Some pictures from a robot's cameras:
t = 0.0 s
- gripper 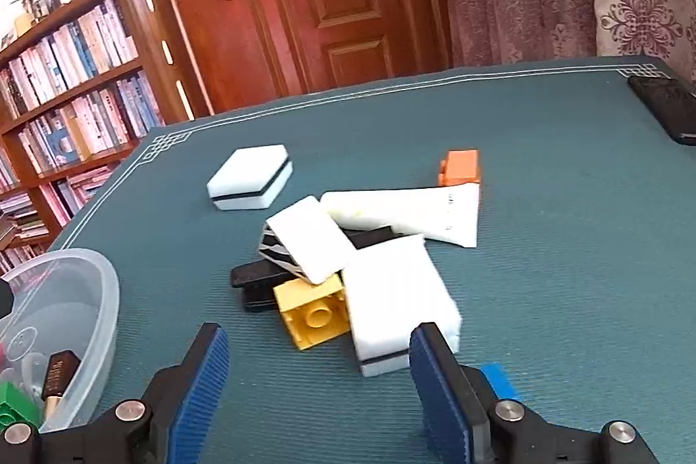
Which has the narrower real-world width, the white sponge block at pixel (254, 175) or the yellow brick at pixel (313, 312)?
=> the yellow brick
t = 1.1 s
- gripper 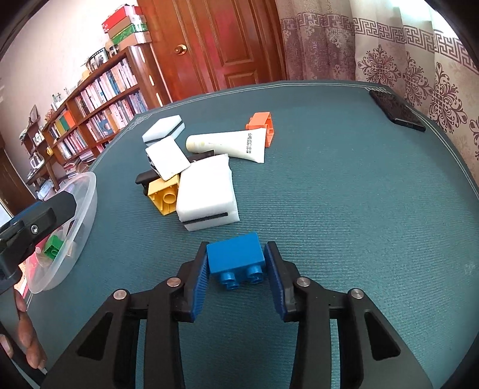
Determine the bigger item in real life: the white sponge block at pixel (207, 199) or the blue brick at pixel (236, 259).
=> the white sponge block
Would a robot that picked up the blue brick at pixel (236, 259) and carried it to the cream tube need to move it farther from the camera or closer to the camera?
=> farther
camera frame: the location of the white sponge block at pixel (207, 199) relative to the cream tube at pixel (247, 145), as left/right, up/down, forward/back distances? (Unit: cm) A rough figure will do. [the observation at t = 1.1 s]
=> left by 3cm, then down by 6cm, then back by 5cm
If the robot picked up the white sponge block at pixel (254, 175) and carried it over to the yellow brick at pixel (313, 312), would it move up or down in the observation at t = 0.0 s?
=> down
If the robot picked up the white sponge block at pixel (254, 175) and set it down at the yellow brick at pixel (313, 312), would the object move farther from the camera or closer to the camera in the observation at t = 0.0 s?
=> closer
